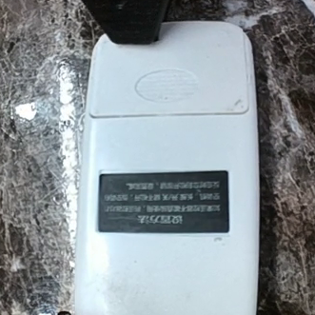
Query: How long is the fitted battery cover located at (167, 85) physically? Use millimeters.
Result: 51mm or so.
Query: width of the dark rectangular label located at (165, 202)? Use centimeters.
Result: My estimate is 1.7cm.
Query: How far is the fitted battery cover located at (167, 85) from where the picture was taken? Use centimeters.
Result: It's about 9.6cm away.
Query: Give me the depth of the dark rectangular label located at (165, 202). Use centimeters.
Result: Maybe 8.9cm.
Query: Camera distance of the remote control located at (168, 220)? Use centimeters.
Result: 8.8cm or so.
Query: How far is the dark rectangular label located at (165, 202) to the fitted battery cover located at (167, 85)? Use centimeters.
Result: approx 3.5cm
